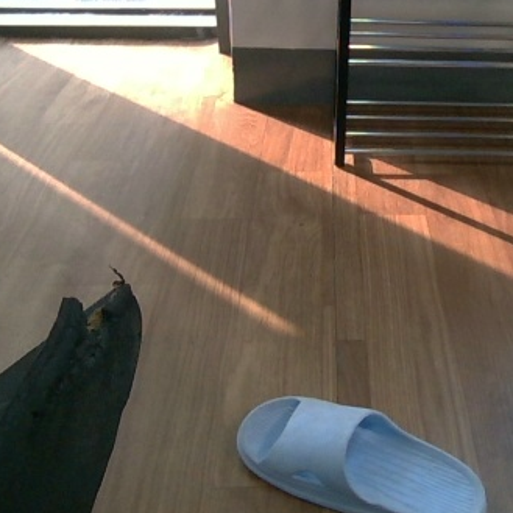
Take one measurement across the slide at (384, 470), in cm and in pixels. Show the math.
True span ≈ 24.4 cm
Opposite edges: (242, 422), (487, 505)
Apparent span = √((487 − 242)² + (505 − 422)²) = 259 px
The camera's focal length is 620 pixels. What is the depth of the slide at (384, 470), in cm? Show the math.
Distance = focal length × true span ÷ apparent span = 620 × 24.4 ÷ 259 = 58.4 cm
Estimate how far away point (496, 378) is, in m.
0.690
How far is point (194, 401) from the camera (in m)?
0.658
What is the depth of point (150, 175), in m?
1.001
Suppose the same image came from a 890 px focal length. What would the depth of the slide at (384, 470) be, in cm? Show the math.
Distance = focal length × true span ÷ apparent span = 890 × 24.4 ÷ 259 = 83.8 cm
